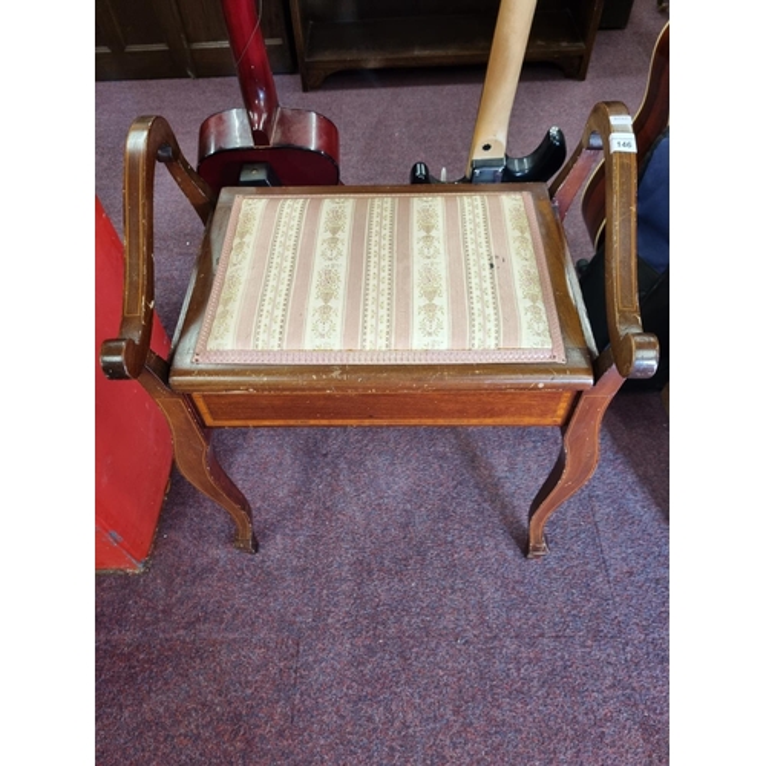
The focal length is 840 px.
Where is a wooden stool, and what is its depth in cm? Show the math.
Pixel: (386, 310)
Endpoints: (124, 314), (635, 305)
Apparent span = sqrt((635 - 124)^2 + (314 - 305)^2) = 511 px
True span: about 55.2 cm
Distance from the camera = focal length * true span / apparent span = 840 * 55.2 / 511 = 90.7 cm
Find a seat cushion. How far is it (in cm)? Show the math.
Pixel: (380, 282)
Endpoints: (212, 288), (549, 279)
Apparent span = sqrt((549 - 212)^2 + (288 - 279)^2) = 337 px
True span: about 37.1 cm
Distance from the camera = focal length * true span / apparent span = 840 * 37.1 / 337 = 92.5 cm
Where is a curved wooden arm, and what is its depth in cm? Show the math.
Pixel: (615, 233)
Endpoints: (596, 104), (633, 377)
Apparent span = sqrt((633 - 596)^2 + (377 - 104)^2) = 275 px
True span: about 28.2 cm
Distance from the camera = focal length * true span / apparent span = 840 * 28.2 / 275 = 86.1 cm
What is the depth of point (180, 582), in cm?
116.1
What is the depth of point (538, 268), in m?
0.939
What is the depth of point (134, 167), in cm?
89.1
